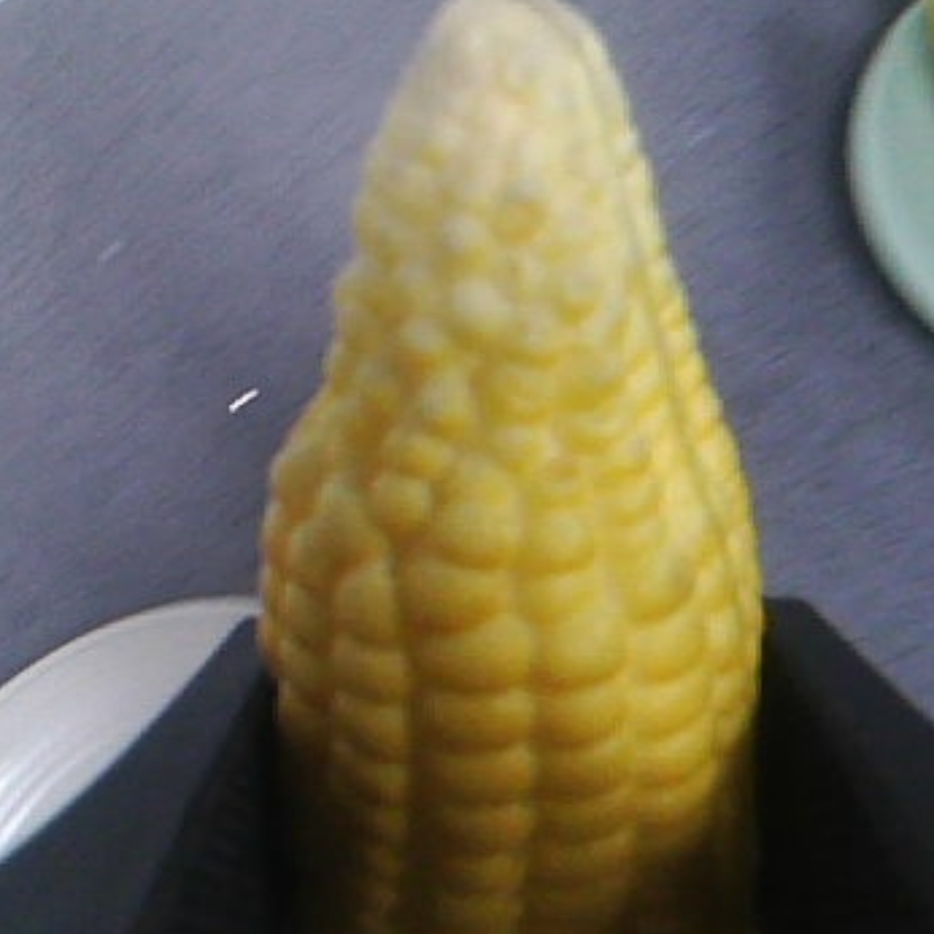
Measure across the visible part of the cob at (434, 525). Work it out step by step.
True size ≈ 3.6 cm
Endpoints: (263, 534), (748, 511)
Size in pixels = sqrt((748 - 263)^2 + (534 - 511)^2) = 486 px
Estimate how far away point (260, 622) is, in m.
0.101
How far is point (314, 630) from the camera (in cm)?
9.1
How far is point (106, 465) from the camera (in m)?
0.425
